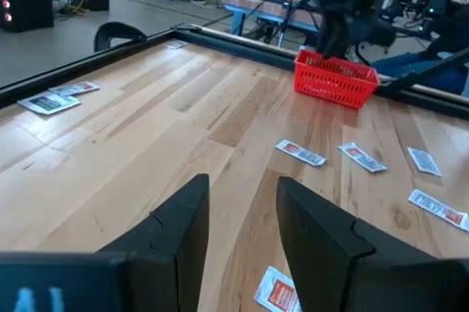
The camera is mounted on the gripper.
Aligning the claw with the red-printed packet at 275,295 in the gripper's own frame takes three centimetres right and fourteen centimetres down.
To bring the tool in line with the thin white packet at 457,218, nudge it right.
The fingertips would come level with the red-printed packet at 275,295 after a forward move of nine centimetres.
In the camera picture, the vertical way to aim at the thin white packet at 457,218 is down.
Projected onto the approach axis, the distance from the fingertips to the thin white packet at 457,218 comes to twenty-one centimetres.
